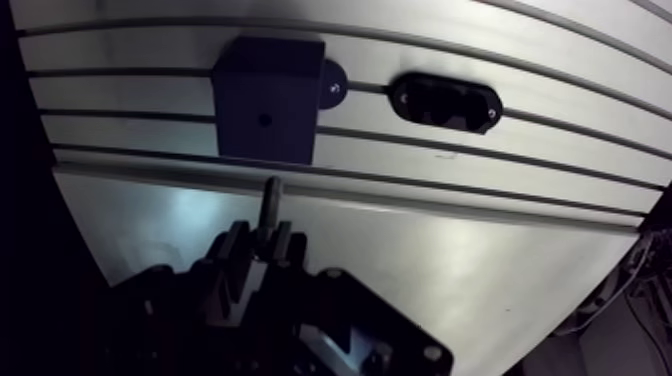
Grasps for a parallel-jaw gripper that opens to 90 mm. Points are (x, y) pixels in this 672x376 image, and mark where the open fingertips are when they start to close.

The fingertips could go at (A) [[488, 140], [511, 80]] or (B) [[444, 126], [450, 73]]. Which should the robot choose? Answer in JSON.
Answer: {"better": "B", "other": "slips"}

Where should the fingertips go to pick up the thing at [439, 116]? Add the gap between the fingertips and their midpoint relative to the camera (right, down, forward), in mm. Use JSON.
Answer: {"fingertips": [[447, 132], [471, 69]], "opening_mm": 66, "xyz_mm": [111, -84, 314]}

